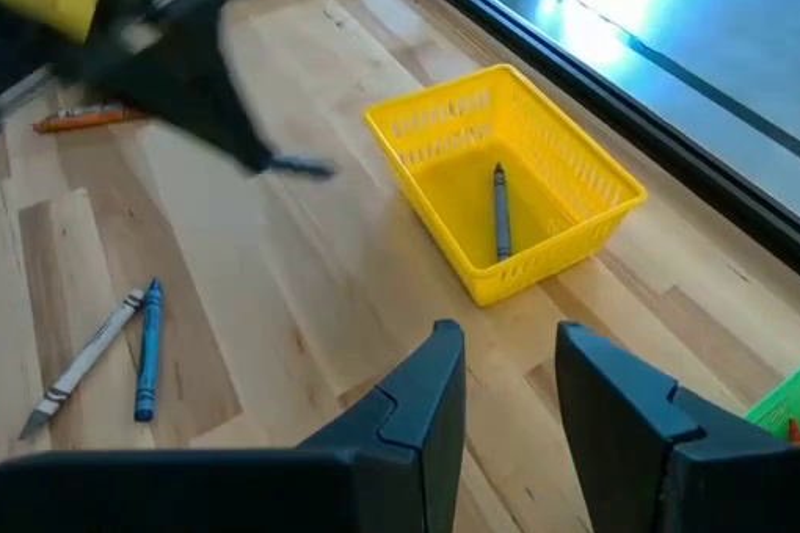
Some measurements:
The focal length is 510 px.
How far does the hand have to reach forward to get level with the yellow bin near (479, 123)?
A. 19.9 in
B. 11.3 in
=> B. 11.3 in
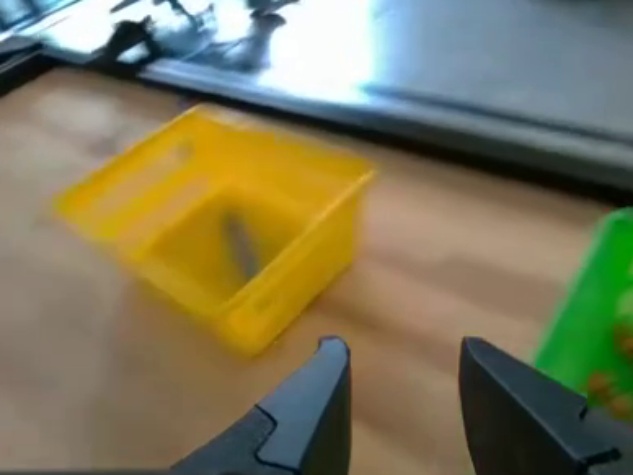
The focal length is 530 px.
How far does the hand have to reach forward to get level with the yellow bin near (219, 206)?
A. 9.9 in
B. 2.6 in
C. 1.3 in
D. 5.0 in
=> A. 9.9 in
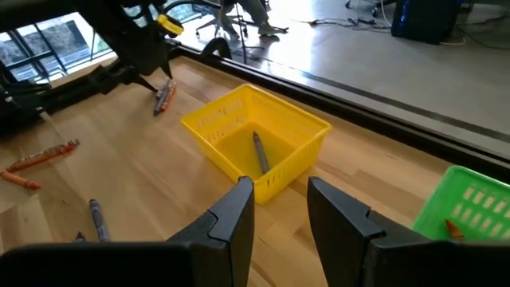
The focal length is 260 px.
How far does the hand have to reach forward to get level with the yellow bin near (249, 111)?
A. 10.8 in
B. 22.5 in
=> A. 10.8 in
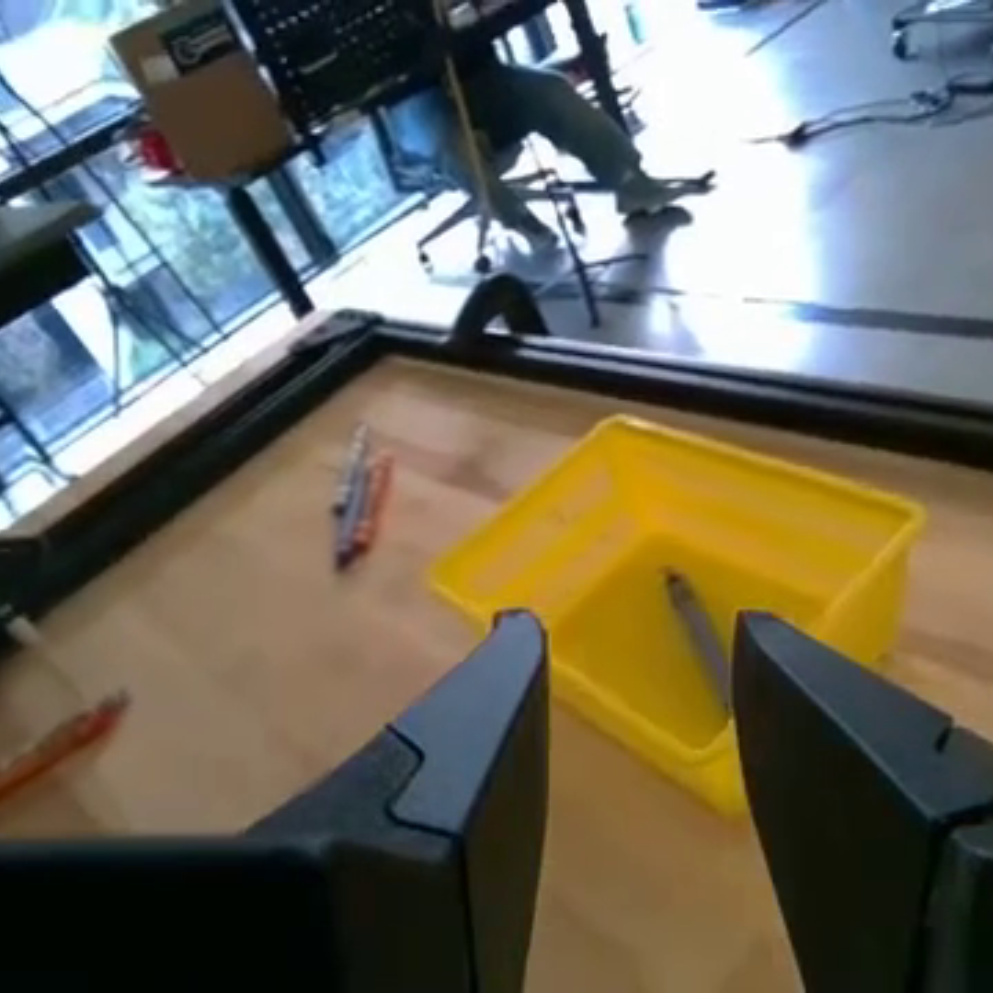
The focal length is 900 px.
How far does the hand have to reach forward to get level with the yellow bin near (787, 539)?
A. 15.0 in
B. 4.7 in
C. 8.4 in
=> C. 8.4 in
